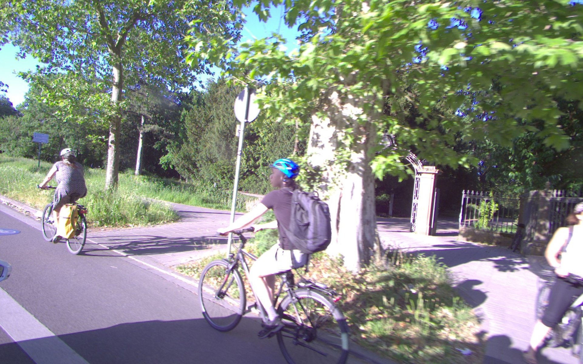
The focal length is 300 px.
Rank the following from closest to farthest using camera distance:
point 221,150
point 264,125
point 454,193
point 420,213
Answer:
1. point 264,125
2. point 420,213
3. point 221,150
4. point 454,193

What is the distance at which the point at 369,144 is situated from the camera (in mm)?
4927

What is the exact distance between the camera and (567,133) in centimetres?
391

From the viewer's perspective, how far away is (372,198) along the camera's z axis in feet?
16.2

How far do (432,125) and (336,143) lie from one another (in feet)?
5.43

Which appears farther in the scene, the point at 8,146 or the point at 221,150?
the point at 8,146

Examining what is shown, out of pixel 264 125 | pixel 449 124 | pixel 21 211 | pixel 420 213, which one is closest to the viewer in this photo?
pixel 449 124

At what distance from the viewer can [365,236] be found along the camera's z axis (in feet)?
15.6

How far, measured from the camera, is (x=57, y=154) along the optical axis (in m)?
53.1

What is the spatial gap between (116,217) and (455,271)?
859cm

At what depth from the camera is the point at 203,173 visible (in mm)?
36794

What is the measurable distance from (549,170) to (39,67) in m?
26.0

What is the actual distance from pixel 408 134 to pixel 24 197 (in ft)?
36.0

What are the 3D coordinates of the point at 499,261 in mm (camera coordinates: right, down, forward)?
(5781, 1917, 8369)

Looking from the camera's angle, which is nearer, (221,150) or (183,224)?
(183,224)

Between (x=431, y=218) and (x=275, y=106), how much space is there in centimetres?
1303

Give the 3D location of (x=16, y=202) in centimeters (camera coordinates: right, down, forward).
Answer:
(-833, 35, 903)

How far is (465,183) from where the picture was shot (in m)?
37.6

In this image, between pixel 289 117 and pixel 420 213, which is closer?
pixel 289 117

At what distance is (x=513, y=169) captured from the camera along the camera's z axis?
1860cm

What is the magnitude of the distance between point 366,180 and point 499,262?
5.94 meters

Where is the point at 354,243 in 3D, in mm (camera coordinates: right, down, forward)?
(944, 786, 4600)

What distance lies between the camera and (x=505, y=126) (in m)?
4.39
